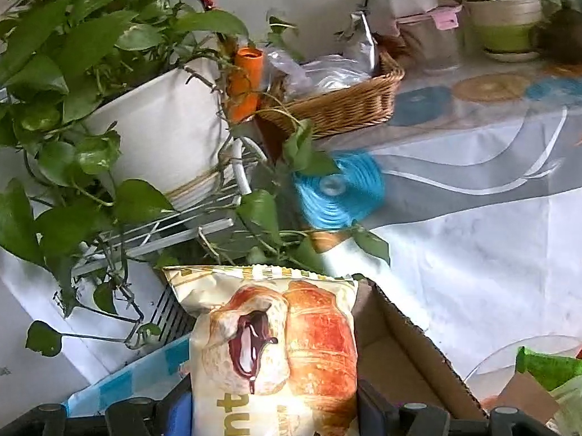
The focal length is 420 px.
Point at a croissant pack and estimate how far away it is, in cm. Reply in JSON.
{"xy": [273, 346], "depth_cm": 12.0}
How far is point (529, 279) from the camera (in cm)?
50.0
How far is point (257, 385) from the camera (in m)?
0.114
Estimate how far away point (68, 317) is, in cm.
52.3
